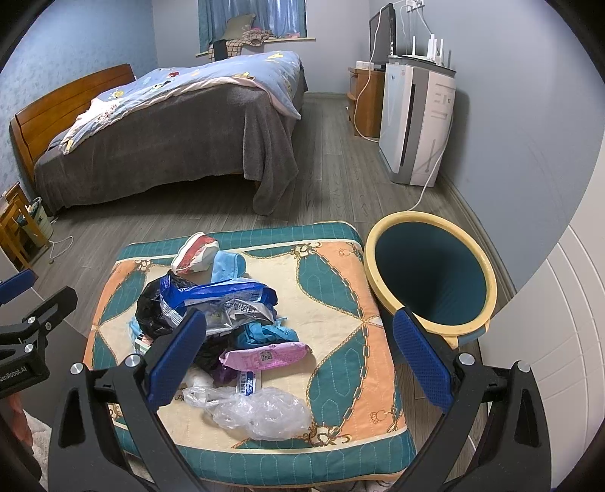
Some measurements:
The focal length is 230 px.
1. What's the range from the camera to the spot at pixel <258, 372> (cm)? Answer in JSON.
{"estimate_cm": 26.3}
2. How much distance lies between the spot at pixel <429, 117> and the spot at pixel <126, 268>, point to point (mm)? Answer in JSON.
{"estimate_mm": 1141}
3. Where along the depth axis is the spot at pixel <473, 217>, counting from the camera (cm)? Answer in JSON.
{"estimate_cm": 72.8}
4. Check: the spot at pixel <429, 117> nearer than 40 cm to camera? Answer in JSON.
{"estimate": false}
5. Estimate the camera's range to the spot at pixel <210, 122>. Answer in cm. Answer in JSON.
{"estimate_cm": 68.1}
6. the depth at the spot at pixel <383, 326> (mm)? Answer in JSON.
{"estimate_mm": 309}
